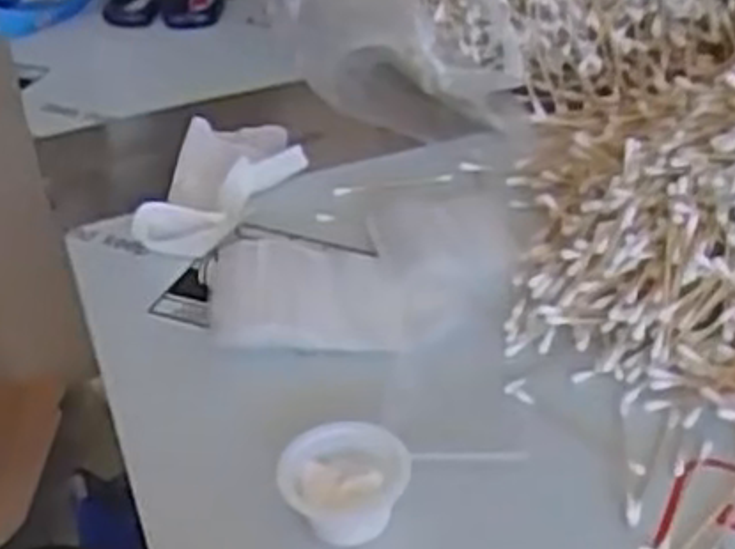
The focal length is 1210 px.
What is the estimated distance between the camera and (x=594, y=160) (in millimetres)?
684

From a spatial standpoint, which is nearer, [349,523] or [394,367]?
[349,523]

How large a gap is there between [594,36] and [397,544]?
367mm

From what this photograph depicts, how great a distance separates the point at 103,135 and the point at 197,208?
17.6 centimetres

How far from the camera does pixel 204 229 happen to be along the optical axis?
2.180 feet

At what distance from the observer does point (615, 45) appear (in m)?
0.747

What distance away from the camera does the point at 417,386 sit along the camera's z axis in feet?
1.905

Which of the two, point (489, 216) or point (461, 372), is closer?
point (461, 372)

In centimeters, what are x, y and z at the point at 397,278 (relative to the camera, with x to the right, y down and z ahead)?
(1.5, 0.2, 61.4)

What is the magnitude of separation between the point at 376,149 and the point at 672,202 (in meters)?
0.218

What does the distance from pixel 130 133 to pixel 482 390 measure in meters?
0.358

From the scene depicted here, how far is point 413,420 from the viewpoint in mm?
563

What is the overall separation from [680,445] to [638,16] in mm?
320

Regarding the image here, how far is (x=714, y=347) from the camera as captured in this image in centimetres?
56.3

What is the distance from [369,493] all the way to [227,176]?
261mm

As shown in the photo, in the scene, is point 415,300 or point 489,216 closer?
point 415,300

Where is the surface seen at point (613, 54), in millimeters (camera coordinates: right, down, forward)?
(154, -138, 747)

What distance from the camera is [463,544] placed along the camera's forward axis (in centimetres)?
50.0

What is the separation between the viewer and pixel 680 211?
0.583m

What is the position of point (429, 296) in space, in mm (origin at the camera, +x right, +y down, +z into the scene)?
(31, 11, 604)

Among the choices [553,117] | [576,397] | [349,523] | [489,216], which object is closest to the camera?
[349,523]

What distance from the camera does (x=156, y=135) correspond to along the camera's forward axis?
0.809 metres

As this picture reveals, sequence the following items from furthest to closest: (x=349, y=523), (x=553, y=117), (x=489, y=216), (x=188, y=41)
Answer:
(x=188, y=41) → (x=553, y=117) → (x=489, y=216) → (x=349, y=523)
